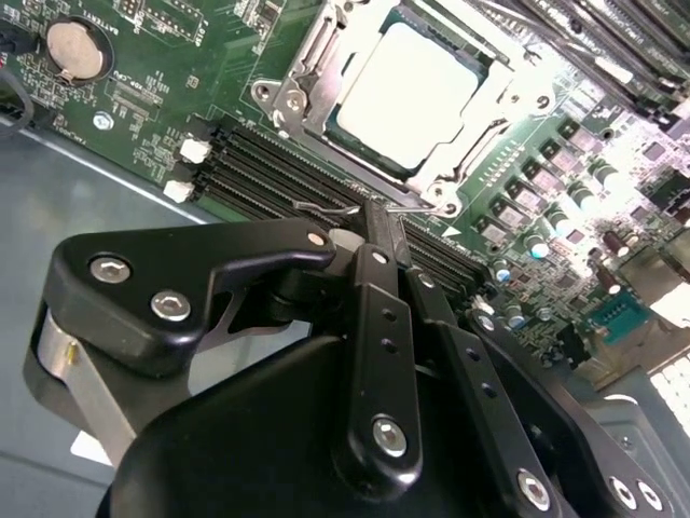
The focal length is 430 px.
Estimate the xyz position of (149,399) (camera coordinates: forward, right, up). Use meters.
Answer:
(0.068, -0.031, -0.023)

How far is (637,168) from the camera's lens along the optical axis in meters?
0.179

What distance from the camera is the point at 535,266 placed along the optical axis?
0.209m

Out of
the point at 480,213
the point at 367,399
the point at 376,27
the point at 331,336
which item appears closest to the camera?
the point at 367,399

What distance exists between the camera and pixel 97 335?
0.069 metres

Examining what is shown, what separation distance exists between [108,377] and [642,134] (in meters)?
0.201

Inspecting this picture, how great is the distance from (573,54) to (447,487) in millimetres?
155

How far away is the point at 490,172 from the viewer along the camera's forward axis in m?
0.182

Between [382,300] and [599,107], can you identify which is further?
[599,107]

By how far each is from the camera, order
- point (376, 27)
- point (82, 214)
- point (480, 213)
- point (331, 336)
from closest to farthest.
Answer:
1. point (331, 336)
2. point (376, 27)
3. point (82, 214)
4. point (480, 213)

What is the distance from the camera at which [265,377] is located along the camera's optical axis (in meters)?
0.072

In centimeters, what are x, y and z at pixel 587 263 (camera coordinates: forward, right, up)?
(20.6, 11.8, -0.3)

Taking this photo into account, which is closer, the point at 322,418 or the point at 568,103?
the point at 322,418

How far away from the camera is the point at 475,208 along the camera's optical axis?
192mm

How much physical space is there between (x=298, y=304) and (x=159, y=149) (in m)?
0.116

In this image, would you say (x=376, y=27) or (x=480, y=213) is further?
(x=480, y=213)

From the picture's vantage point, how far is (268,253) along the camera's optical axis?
9.8 cm

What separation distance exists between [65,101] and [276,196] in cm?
9.4

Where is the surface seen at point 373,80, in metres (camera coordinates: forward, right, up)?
(0.156, 0.011, 0.064)

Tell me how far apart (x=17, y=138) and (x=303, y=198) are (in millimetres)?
118

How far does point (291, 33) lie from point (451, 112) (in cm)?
6.6

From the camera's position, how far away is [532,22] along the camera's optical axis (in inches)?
5.84

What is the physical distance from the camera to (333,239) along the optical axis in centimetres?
12.8
